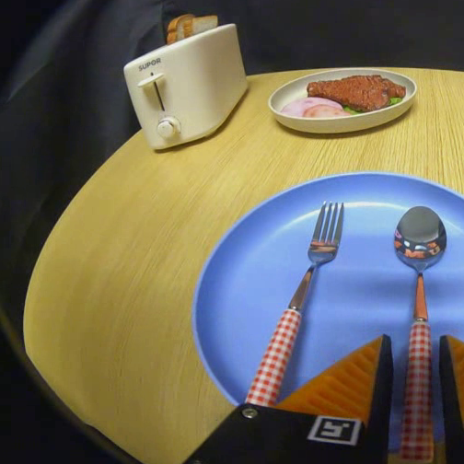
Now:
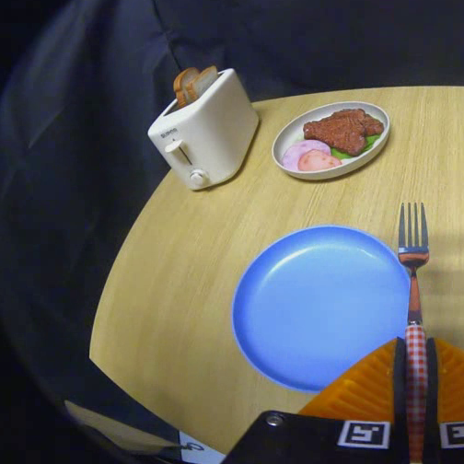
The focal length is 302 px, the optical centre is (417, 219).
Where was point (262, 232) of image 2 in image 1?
[248, 190]
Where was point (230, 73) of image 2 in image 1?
[231, 26]
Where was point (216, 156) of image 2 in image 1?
[197, 104]
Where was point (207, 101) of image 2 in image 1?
[203, 40]
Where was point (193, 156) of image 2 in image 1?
[169, 100]
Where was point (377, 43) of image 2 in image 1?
[386, 25]
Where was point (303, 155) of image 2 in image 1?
[308, 109]
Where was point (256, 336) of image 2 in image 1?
[235, 341]
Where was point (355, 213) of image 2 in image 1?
[387, 167]
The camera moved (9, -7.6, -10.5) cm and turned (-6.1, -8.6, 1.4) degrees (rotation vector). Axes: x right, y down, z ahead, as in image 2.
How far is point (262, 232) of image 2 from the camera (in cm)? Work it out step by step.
In image 1: (248, 190)
Lens distortion: too large to triangulate
Depth ≈ 37.3 cm
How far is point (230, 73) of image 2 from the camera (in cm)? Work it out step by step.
In image 1: (231, 26)
Lens distortion: too large to triangulate
Depth ≈ 41.5 cm
